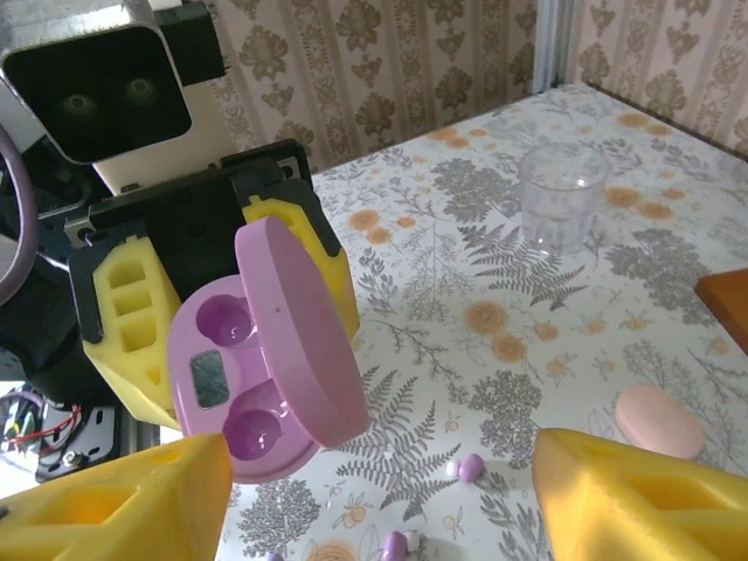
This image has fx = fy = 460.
Would you say the closed pink case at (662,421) is left or right of the gripper? Reply in plain English. Right, that's it.
Looking at the wrist feed, should the fingers be moved up or down to point at the earbuds? Reply in plain English. Should be down.
Which side of the fingers is the earbuds on, and how far over (millimetres)? Reply in plain English. Maybe 68 millimeters to the right.
Along the gripper's forward direction, how far do the fingertips have left to the earbuds (millimetres)? Reply in plain English. Something like 173 millimeters.
Is the closed pink case beyond where the jaws end up after a 400 millimeters advance along their pointing direction? Answer yes or no. No
